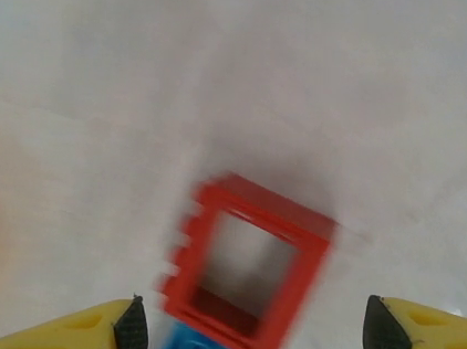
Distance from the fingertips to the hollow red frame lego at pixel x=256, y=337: 10.3 cm.
